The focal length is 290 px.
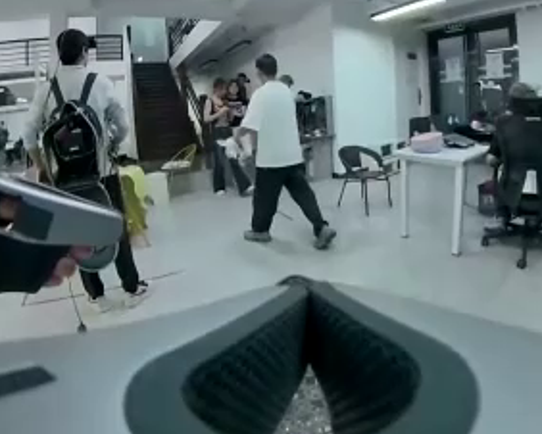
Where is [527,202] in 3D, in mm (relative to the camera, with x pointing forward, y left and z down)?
(1529, -1698, 1)

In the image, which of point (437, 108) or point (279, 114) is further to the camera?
point (437, 108)

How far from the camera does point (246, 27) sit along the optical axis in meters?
4.655

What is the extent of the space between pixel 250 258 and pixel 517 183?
6.689ft

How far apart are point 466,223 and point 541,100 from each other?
1390mm

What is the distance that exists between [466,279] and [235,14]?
4396 millimetres

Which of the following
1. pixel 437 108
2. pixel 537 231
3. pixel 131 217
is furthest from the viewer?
pixel 437 108

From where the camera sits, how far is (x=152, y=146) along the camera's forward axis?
5.436m

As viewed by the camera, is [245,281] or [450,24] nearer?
[245,281]

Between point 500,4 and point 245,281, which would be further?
point 500,4

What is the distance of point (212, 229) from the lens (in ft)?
9.665

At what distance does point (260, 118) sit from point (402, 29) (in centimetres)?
420.5

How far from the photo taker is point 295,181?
7.461 feet

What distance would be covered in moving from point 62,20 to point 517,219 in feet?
18.170

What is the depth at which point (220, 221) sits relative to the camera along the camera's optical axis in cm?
315.1

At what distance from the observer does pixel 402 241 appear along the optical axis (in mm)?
2289

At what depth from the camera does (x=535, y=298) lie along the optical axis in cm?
132.2

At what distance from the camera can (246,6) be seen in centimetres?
361.6

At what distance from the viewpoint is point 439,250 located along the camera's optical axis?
2.050 m

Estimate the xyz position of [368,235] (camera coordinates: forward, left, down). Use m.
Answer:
(2.494, -0.842, 0.181)

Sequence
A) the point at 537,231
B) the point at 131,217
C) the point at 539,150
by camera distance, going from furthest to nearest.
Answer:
1. the point at 131,217
2. the point at 537,231
3. the point at 539,150

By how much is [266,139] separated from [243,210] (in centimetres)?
145.1

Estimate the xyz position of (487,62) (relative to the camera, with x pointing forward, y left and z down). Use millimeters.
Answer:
(3637, -3712, -2479)
